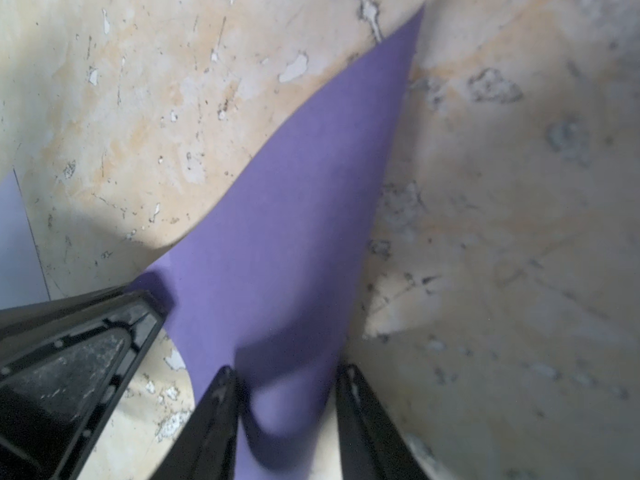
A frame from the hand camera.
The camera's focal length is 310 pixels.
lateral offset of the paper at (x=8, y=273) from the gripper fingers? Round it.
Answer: left: 21 centimetres
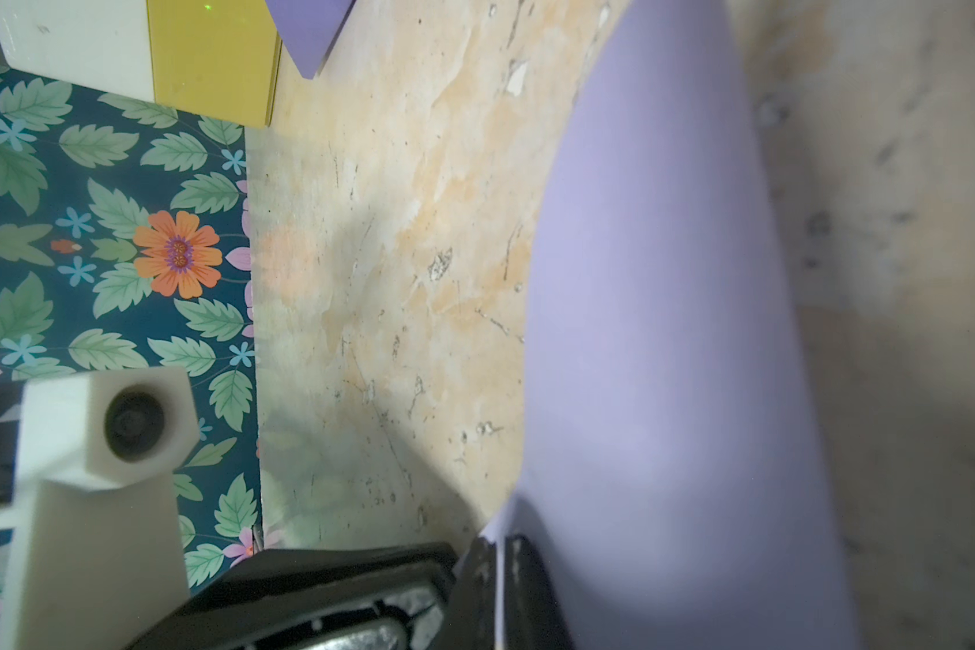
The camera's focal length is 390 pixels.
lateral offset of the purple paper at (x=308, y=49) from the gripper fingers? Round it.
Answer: left: 9 centimetres
